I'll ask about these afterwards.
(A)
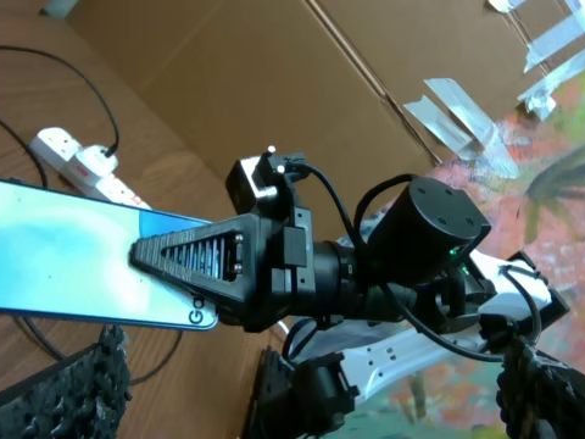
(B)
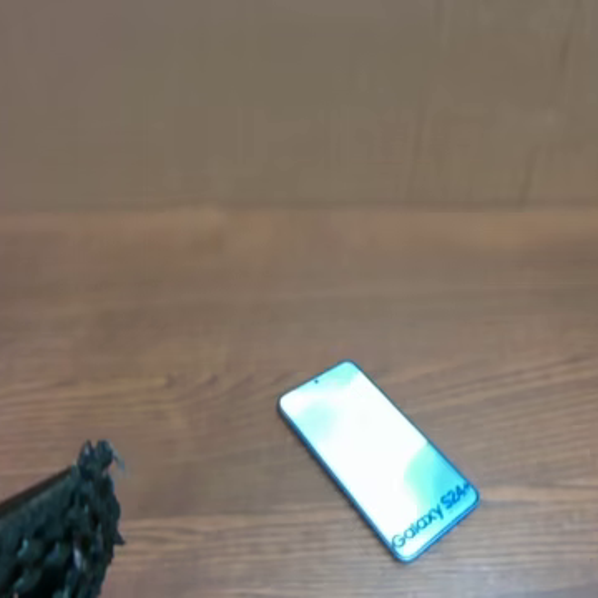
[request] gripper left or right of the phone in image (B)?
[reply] left
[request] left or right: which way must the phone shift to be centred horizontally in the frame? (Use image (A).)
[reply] right
